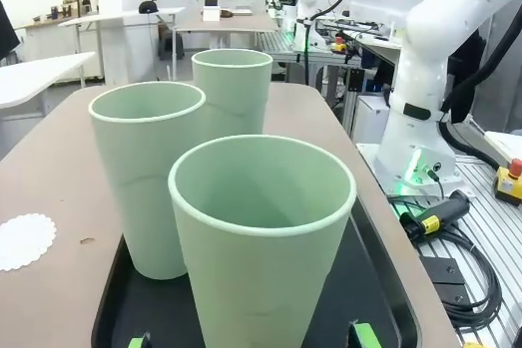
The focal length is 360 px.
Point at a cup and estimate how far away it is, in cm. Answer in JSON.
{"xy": [262, 202], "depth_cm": 21.8}
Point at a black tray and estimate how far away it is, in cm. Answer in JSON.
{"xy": [138, 305], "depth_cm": 29.4}
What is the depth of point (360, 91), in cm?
218.3
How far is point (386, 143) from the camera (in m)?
0.75
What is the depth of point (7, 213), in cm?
38.5
